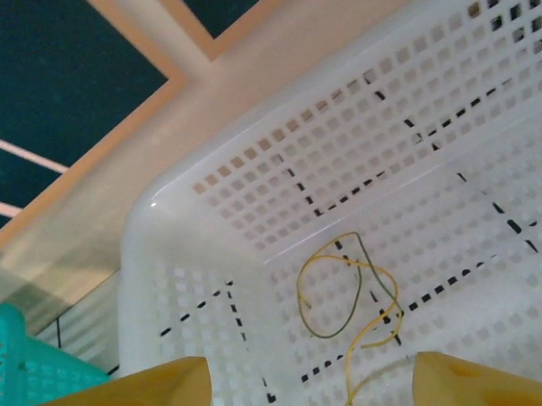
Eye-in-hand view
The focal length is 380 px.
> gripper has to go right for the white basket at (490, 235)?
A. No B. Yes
B
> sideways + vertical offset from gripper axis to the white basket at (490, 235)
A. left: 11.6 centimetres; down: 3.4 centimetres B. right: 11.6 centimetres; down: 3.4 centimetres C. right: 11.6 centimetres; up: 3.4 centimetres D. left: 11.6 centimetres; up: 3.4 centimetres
B
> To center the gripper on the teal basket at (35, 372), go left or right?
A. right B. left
B
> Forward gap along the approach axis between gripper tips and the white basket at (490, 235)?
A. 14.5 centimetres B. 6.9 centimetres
A
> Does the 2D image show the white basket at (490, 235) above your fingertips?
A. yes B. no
A
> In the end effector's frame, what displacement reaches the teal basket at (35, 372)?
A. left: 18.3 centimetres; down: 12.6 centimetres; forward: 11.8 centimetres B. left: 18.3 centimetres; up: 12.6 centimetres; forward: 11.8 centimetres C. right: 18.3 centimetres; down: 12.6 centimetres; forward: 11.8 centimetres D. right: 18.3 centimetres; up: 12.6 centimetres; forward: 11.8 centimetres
A
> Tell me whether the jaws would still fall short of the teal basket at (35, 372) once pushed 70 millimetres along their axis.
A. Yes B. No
A
